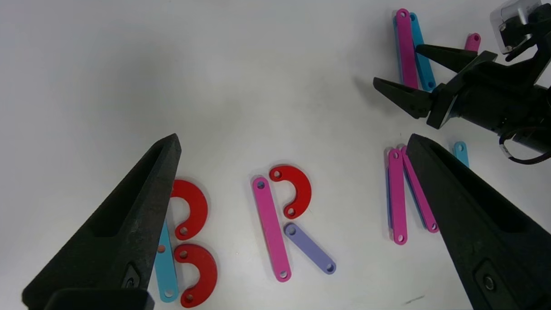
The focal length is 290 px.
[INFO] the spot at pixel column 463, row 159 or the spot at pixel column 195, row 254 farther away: the spot at pixel column 463, row 159
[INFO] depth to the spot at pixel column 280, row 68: 384 millimeters
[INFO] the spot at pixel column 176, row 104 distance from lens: 352 millimeters
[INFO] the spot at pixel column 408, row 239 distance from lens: 411 millimeters
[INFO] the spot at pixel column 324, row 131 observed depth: 392 millimeters
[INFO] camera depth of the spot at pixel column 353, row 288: 388 millimeters
